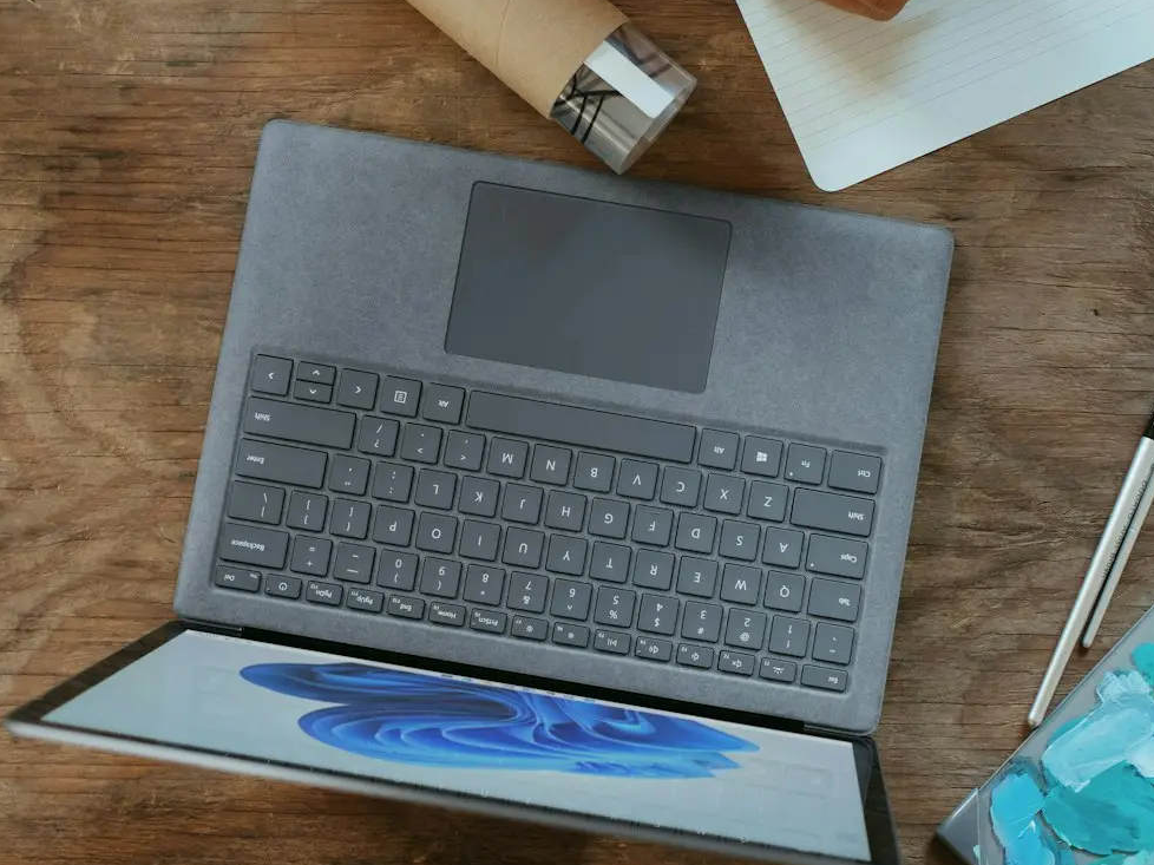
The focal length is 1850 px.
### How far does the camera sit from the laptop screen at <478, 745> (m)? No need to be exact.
0.70 m

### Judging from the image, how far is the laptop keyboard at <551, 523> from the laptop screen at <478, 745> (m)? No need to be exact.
0.12 m

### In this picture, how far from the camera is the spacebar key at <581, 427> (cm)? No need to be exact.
78 cm

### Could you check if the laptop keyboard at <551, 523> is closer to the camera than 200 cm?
yes

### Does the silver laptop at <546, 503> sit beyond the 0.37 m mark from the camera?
yes

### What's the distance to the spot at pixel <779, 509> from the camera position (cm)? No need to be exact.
78 cm

